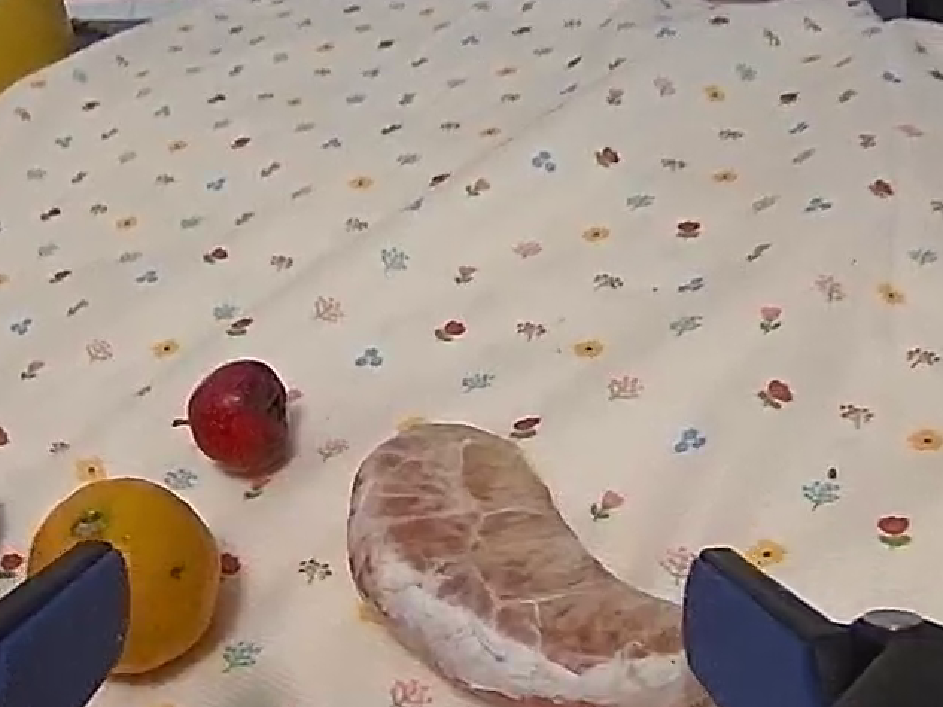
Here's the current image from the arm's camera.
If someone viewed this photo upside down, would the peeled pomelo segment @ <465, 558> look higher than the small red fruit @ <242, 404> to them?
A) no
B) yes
B
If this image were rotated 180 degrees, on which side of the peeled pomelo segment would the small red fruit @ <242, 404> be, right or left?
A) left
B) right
B
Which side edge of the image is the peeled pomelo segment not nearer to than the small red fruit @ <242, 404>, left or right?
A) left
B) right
A
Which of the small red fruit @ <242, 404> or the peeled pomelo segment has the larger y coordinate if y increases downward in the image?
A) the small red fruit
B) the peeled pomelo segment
B
